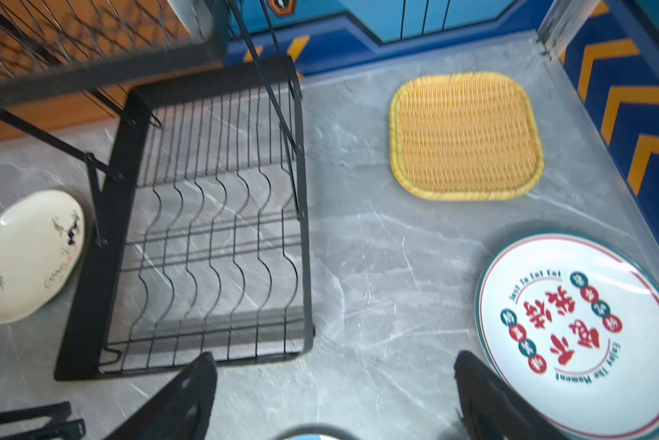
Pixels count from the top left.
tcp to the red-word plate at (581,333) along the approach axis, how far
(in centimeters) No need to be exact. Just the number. 15
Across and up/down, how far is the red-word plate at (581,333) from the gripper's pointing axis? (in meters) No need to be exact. 0.28 right; 0.15 down
